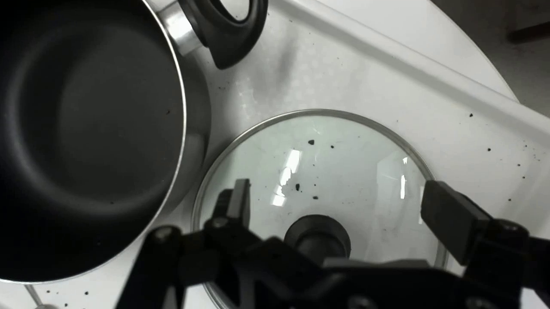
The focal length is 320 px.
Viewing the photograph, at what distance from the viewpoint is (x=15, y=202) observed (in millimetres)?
315

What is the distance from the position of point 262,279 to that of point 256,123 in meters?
0.24

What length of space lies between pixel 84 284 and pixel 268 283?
348mm

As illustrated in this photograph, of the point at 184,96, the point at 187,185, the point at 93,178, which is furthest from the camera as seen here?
the point at 93,178

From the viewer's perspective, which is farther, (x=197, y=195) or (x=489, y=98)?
(x=197, y=195)

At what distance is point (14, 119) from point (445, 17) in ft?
1.44

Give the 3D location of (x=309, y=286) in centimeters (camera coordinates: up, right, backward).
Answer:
(-3.3, 0.9, -7.9)

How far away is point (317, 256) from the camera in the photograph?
24.3cm

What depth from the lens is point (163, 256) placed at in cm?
9.6

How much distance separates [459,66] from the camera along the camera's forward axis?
0.29 meters

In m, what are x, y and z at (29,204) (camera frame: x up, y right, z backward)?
(-0.050, -0.251, -0.322)

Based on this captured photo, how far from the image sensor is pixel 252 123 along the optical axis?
0.32 metres

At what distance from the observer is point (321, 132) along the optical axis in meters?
0.31

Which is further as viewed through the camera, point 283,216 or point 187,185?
point 283,216

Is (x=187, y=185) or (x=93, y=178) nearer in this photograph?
(x=187, y=185)

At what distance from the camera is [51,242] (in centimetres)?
28.7

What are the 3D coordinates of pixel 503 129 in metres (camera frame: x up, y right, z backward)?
(0.024, 0.207, -0.287)

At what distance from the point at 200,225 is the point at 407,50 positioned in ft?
0.85

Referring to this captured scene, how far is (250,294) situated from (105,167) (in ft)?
0.97

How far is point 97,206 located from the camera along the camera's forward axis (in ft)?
1.09

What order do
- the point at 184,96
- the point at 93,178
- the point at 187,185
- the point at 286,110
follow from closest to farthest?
the point at 184,96
the point at 187,185
the point at 286,110
the point at 93,178

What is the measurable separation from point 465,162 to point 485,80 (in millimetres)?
77

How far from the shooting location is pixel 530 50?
94.6 cm
